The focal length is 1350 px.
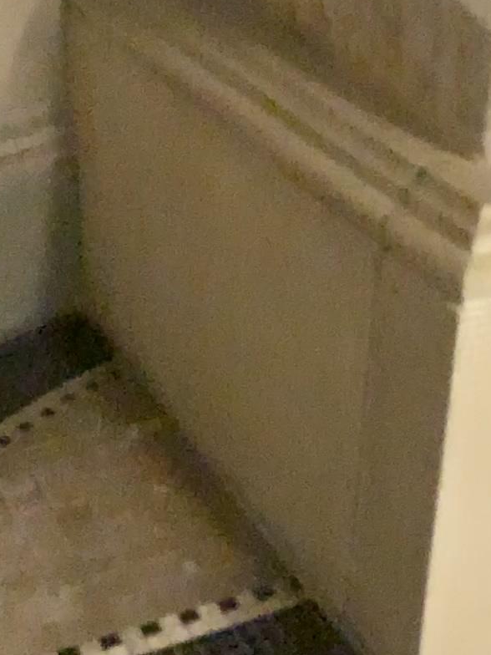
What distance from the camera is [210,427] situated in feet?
5.31

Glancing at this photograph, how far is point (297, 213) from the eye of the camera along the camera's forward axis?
51.8 inches

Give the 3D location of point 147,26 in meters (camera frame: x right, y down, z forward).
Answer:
(-0.12, -0.36, 1.63)

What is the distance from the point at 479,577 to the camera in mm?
1259

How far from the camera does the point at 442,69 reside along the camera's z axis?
3.91 ft

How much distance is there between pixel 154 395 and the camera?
5.84ft

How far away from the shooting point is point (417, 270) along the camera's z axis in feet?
3.72

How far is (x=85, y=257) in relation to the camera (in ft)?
6.34

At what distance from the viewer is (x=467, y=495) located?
1.19m

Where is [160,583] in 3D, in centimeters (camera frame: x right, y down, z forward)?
(-9, 27, 146)

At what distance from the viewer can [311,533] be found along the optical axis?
1424 millimetres
